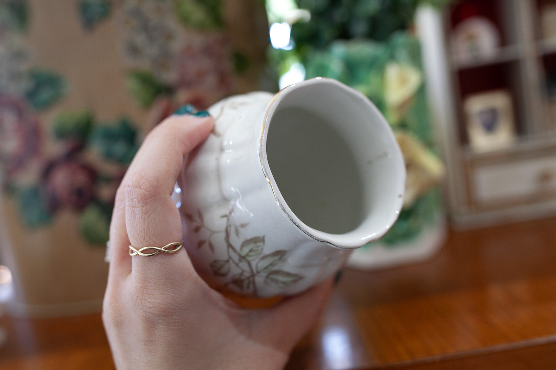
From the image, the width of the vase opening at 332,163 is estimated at 6.5 centimeters.
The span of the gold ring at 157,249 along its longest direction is 1.8 centimeters.
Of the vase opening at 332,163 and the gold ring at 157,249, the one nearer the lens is the gold ring.
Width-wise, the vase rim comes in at 5.5 centimeters.
